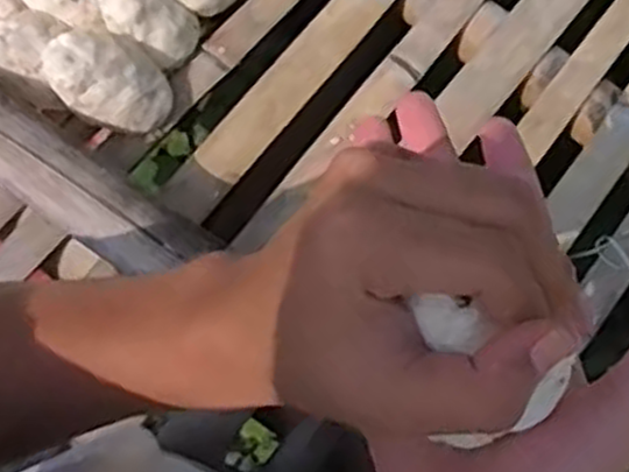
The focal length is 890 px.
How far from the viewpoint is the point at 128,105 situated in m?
0.696

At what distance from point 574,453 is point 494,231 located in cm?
9.8

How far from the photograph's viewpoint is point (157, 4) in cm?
71.1

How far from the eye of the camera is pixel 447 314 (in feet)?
0.889

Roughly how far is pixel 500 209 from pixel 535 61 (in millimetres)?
505

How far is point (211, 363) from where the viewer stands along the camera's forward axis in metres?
0.315

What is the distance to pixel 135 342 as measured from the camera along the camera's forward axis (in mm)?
329

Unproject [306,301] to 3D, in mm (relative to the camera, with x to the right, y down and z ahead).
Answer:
(-1, 19, 264)

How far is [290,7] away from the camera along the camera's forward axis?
30.08 inches

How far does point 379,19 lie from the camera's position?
0.751m

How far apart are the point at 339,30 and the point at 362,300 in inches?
20.58

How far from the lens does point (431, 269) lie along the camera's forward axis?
254mm

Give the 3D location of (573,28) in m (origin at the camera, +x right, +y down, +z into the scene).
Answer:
(0.227, -0.181, 0.742)

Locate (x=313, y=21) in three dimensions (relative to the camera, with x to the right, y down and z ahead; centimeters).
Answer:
(0.2, -18.3, 75.1)

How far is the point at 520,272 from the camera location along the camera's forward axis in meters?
0.257
